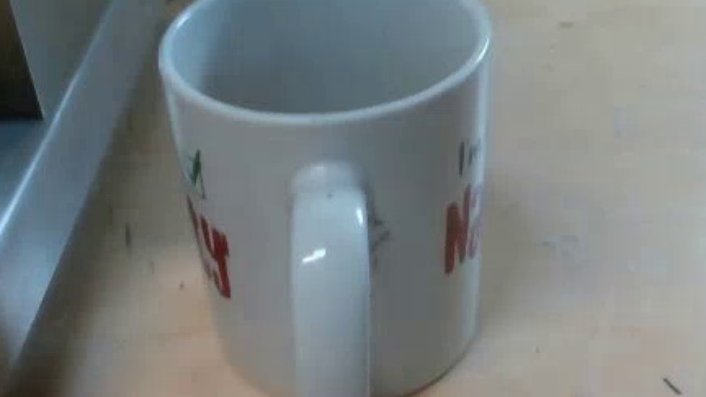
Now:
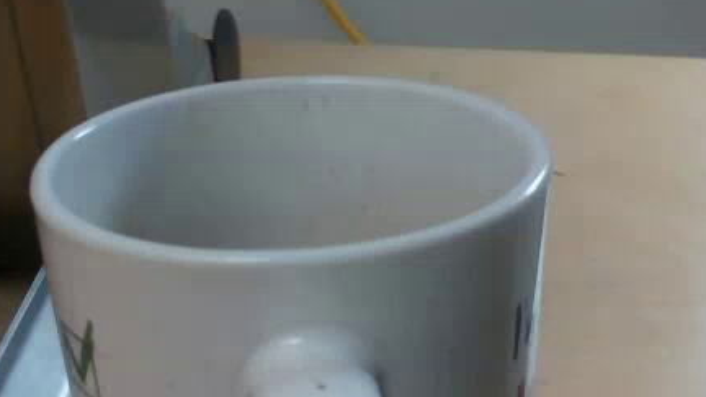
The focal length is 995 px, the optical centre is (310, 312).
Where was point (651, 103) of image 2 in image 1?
out of view
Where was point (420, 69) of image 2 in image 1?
out of view
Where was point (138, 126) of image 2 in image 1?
moved
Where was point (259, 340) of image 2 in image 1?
moved
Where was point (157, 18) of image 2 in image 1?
out of view
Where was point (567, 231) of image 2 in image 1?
[580, 82]
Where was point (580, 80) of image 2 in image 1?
out of view
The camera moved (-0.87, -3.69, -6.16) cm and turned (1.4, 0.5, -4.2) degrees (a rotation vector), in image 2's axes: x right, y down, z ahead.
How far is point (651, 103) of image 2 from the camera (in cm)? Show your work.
In image 1: out of view, so can't triangulate
Depth by eye ≈ 56.6 cm
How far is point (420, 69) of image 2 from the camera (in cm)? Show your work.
In image 1: out of view, so can't triangulate
Depth by eye ≈ 59.7 cm
